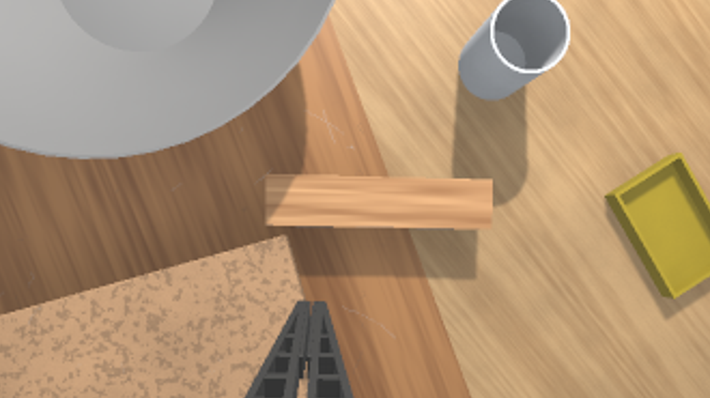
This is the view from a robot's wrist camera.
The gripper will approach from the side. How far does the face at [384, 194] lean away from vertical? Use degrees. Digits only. 90
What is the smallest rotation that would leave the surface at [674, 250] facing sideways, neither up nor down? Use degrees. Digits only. 90
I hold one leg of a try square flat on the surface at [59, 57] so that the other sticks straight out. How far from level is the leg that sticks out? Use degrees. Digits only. 46
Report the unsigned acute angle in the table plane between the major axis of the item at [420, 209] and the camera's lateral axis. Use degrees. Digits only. 1
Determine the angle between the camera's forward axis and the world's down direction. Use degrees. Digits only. 7
